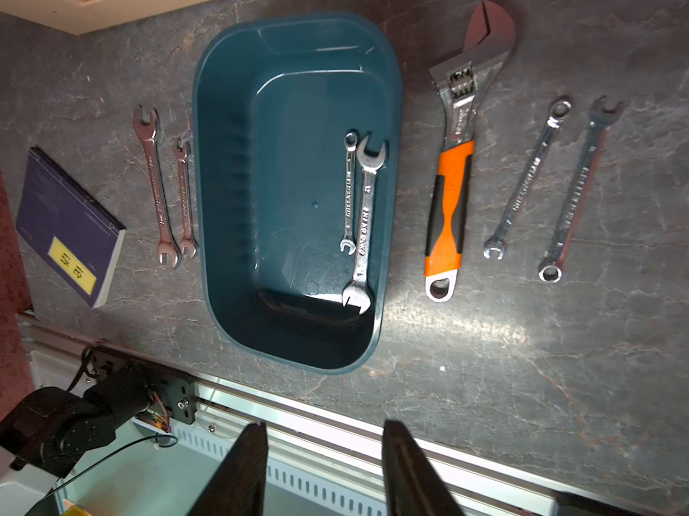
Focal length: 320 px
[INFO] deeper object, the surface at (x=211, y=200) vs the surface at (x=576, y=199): the surface at (x=211, y=200)
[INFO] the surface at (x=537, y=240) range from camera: 254 millimeters
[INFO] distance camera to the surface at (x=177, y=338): 410 millimeters
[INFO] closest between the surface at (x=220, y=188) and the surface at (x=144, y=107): the surface at (x=220, y=188)
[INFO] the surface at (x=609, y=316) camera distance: 252 millimeters
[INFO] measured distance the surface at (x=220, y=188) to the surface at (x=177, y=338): 232 millimeters
